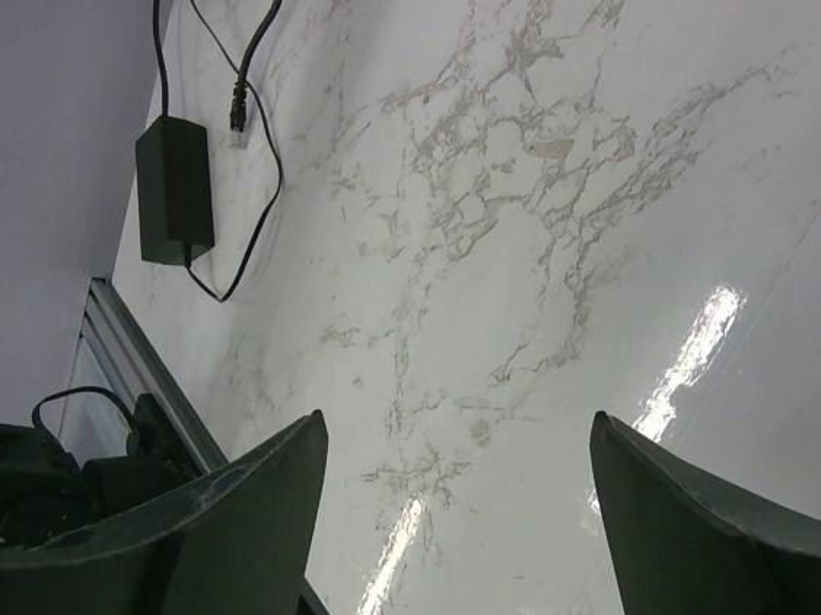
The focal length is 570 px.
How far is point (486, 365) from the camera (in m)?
0.27
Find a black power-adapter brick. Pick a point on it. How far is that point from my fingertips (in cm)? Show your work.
Where the fingertips would meet: at (456, 430), depth ≈ 14.9 cm
Black power-adapter brick: at (172, 171), depth ≈ 44.4 cm
Ahead = object depth − fingertip depth = 44.4 − 14.9 = 29.5 cm
Right of the fingertips ≈ -22.6 cm
Down from the fingertips ≈ -16.2 cm
Distance = √(ahead² + right² + down²) = √(29.5² + (-22.6)² + (-16.2)²) = 40.5 cm
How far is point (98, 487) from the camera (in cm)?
42.5
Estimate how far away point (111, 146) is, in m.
0.60
